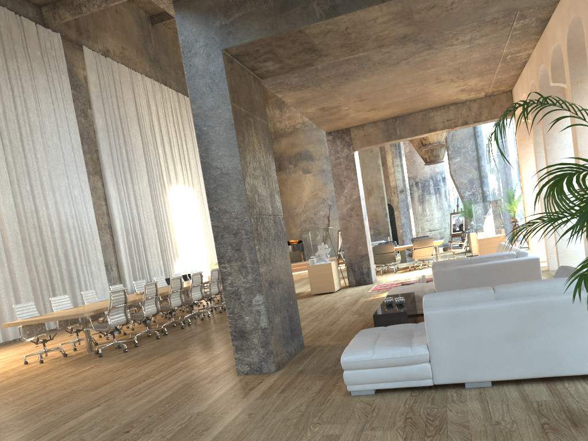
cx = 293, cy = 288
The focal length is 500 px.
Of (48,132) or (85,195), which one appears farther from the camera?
(85,195)

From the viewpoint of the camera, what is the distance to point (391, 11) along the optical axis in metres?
4.69

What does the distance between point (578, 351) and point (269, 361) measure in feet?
9.31

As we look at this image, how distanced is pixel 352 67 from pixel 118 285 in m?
6.82

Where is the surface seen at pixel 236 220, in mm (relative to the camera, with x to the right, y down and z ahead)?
(-588, -693, 5143)

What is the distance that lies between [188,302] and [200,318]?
58cm

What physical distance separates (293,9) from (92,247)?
12442 mm

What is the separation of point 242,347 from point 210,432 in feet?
5.34

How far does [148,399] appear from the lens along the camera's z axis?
4.94 m

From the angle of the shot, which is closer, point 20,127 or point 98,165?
point 20,127

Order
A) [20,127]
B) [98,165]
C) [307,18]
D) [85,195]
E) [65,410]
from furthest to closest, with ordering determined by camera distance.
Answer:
[98,165]
[85,195]
[20,127]
[65,410]
[307,18]

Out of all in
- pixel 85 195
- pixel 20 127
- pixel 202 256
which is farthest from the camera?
pixel 202 256

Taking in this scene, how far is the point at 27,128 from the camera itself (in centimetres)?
1357

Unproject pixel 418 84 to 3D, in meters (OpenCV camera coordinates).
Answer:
(2.32, -3.82, 9.41)

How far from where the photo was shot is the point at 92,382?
6183mm

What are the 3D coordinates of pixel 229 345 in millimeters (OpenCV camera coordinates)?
(-910, 813, 7170)

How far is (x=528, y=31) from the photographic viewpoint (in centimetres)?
754

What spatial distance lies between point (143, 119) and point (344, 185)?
410 inches

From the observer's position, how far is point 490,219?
28.0m

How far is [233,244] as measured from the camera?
518 cm

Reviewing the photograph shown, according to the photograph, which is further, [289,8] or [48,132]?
[48,132]

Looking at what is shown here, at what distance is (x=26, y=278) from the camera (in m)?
12.9

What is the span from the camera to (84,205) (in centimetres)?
1536
